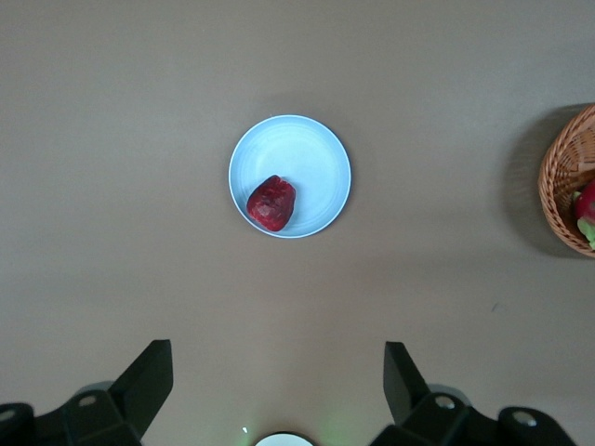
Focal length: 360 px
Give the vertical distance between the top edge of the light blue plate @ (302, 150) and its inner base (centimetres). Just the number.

2

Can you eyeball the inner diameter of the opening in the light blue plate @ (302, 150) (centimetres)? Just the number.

19

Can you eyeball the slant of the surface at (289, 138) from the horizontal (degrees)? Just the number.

7

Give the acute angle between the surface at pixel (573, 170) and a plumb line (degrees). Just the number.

80

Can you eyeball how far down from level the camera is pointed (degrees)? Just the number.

80

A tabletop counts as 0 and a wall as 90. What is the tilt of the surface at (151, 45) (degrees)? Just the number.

0

